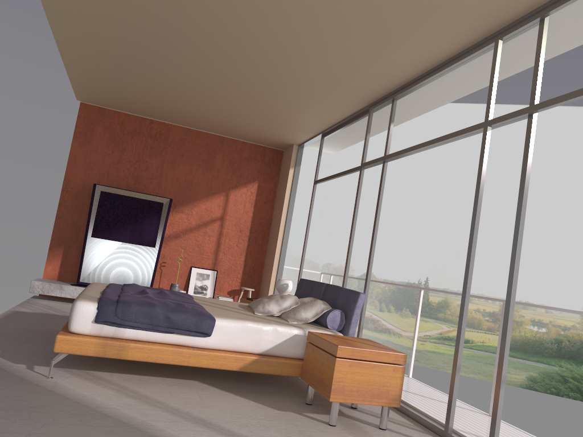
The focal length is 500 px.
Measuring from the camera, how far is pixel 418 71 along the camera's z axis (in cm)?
496

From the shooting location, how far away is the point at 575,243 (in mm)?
21854

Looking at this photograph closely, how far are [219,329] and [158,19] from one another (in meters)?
2.95

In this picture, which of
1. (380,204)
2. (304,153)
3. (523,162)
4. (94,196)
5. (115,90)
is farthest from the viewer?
(304,153)

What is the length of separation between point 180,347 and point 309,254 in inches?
881

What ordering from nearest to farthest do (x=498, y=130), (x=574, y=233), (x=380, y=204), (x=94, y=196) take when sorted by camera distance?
(x=380, y=204) → (x=94, y=196) → (x=574, y=233) → (x=498, y=130)

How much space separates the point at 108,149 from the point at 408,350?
62.5 ft

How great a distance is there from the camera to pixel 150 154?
845 cm

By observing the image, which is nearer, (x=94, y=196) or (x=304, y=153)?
(x=94, y=196)

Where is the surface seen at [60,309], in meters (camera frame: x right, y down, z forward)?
(-3.12, 1.23, 6.80)

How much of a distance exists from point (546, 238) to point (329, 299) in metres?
20.4

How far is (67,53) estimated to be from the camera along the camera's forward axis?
6.08m

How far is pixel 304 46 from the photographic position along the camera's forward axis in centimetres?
483

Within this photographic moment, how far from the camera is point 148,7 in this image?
457cm

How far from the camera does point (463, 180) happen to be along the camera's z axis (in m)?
24.0

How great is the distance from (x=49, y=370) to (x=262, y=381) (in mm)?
1800

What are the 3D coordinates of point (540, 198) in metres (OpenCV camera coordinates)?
(11.14, -0.88, 22.63)

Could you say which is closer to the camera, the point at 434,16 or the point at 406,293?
the point at 434,16

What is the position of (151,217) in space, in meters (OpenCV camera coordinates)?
(-2.22, -0.01, 8.01)

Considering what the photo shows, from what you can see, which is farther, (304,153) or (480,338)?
(304,153)

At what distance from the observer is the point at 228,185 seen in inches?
348

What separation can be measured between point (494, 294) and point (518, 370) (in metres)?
3.34

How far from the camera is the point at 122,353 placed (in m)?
3.73
